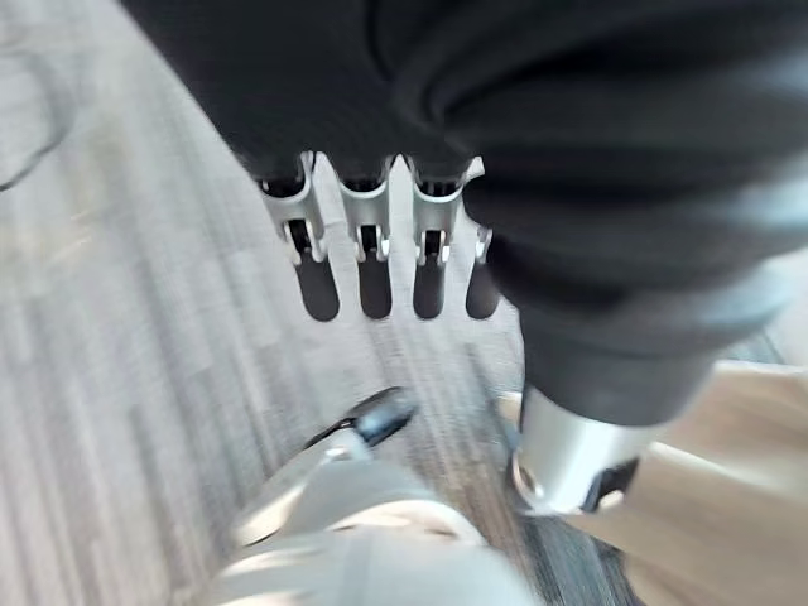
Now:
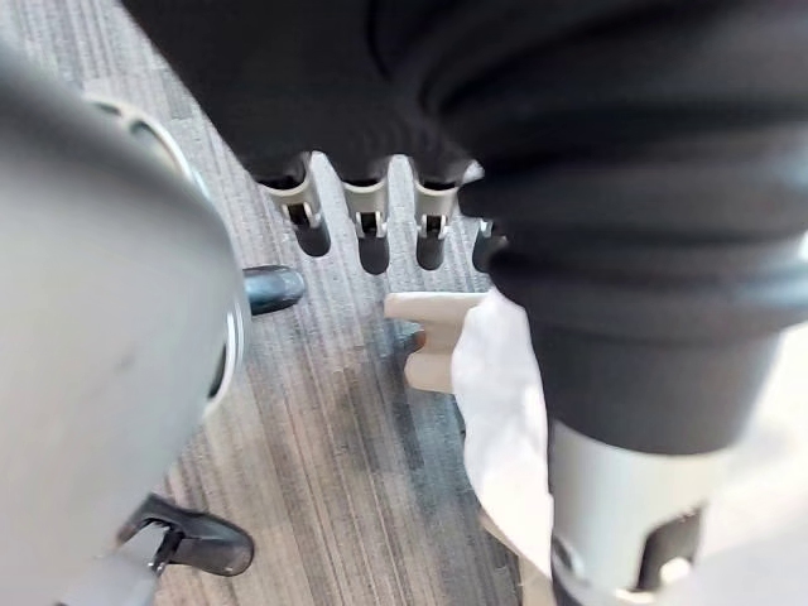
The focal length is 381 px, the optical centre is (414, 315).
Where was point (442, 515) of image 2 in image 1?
out of view
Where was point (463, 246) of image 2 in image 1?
hidden
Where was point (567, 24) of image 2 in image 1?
on the gripper
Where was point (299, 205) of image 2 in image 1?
on the gripper
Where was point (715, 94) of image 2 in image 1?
on the gripper
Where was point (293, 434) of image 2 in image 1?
hidden
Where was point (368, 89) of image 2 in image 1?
on the gripper
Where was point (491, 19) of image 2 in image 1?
on the gripper
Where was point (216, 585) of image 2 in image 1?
out of view
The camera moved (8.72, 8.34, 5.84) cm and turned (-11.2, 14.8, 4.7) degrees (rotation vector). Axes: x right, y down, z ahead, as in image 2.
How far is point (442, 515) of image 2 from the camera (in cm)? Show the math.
Same point in image 1: out of view, so can't triangulate
Depth by eye ≈ 64.8 cm
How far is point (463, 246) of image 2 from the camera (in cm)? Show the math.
Same point in image 1: hidden, so can't triangulate
Depth by eye ≈ 65.0 cm
